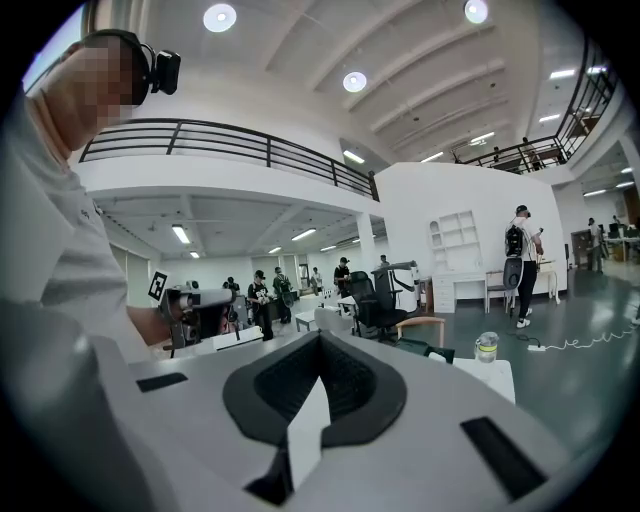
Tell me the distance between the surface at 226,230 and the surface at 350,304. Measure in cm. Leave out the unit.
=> 346.5
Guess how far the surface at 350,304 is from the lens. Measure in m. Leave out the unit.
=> 2.891
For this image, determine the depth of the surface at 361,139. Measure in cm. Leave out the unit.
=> 396.0
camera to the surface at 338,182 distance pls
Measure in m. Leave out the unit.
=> 3.137
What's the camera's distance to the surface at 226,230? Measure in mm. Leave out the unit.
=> 3469
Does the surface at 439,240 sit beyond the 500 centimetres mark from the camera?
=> No
